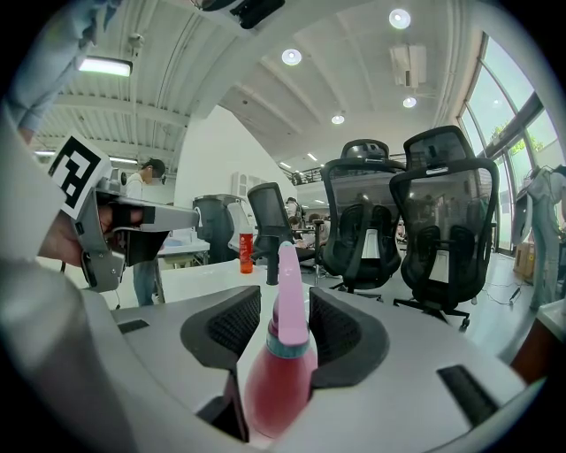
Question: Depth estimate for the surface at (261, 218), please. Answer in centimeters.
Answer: About 118.3 cm

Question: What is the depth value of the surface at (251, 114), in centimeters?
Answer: About 464.6 cm

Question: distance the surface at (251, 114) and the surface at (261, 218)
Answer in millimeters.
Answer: About 5788 mm

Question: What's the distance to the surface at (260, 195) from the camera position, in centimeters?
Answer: About 103.4 cm

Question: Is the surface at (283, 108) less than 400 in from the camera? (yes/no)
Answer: Yes

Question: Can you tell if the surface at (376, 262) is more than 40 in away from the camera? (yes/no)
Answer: No

